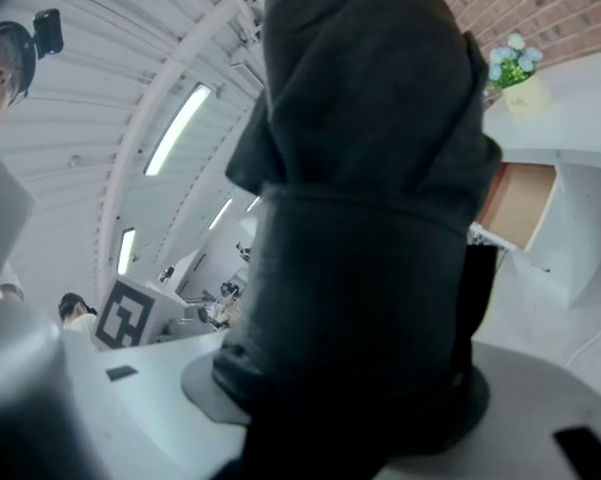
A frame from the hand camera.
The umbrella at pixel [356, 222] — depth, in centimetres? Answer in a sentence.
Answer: Along the camera's viewing axis, the umbrella at pixel [356, 222] is 7.0 centimetres out.
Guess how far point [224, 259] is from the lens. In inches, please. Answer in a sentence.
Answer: The depth of point [224, 259] is 242.1 inches.
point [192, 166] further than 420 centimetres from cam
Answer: no
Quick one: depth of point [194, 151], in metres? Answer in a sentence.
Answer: From the viewpoint of this photo, point [194, 151] is 2.665 metres away.
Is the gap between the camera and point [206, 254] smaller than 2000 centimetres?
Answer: yes
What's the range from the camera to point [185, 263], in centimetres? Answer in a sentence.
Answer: In this image, the depth of point [185, 263] is roughly 592.4 centimetres.
